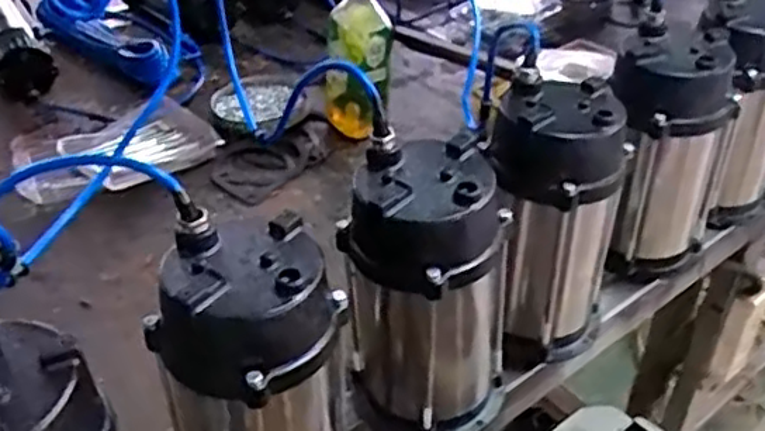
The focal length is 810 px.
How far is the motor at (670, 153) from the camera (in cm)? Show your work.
Edges: (675, 26), (668, 271)
Physical size ≈ 26.2 cm
Size in the image = √((675 − 668)² + (271 − 26)²) = 245 px
Depth = focal length × physical size ÷ size in the image = 810 × 26.2 ÷ 245 = 86.6 cm
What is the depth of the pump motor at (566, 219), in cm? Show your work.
Edges: (535, 68), (525, 368)
Physical size ≈ 28.2 cm
Size in the image = √((535 − 525)² + (368 − 68)²) = 300 px
Depth = focal length × physical size ÷ size in the image = 810 × 28.2 ÷ 300 = 76.1 cm
